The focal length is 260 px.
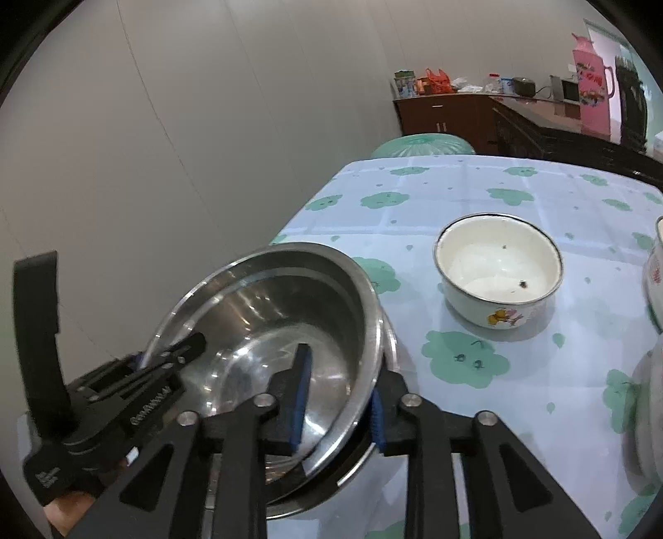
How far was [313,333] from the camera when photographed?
0.630 feet

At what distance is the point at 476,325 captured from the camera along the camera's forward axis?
172 mm

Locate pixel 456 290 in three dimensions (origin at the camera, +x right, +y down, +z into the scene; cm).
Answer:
(8.0, 0.3, 15.4)

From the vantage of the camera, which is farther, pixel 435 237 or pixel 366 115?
pixel 366 115

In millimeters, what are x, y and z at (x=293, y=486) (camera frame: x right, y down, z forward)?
(-15, 73, 71)

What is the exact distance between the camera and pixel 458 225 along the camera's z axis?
0.639 ft

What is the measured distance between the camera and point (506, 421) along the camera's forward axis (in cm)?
11.5

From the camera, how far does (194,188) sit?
0.49 m

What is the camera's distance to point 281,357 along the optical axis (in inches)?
7.56

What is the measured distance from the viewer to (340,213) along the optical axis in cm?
36.0

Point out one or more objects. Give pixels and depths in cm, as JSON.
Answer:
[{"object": "large shiny stainless-steel mixing bowl", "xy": [265, 332], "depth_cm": 20.6}, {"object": "green cloud-print cloth", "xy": [477, 195], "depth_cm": 29.2}]

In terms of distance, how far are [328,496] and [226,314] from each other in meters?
0.17

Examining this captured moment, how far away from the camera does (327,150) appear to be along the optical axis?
3.223 ft

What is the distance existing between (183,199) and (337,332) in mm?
502

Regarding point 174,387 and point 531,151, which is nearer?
point 174,387

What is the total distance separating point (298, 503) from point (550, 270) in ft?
0.71

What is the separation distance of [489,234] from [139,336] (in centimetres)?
59.7

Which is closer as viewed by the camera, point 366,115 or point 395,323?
point 395,323
